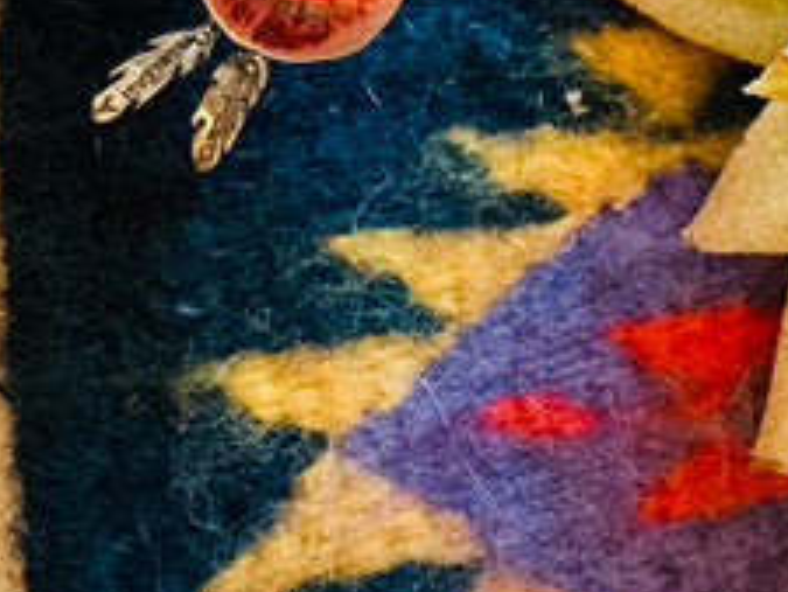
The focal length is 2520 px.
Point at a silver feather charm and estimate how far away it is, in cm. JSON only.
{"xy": [152, 71], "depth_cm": 16.7}
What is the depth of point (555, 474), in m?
0.166
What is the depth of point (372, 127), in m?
0.168
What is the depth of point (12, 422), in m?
0.163
